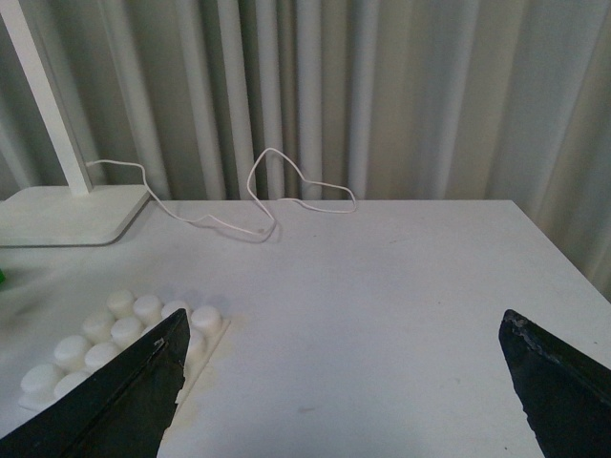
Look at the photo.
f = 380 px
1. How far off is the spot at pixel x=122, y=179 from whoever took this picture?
Approximately 0.639 m.
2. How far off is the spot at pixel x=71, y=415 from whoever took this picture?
Approximately 0.063 m.
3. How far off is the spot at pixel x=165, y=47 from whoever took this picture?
Approximately 0.540 m.
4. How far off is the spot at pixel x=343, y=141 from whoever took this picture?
Approximately 0.599 m.
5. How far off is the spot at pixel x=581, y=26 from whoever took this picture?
Approximately 0.481 m.
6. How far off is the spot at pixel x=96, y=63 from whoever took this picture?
Approximately 0.555 m.
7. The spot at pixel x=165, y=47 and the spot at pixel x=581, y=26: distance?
Approximately 0.556 m.
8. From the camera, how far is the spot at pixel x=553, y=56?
Approximately 0.515 m.
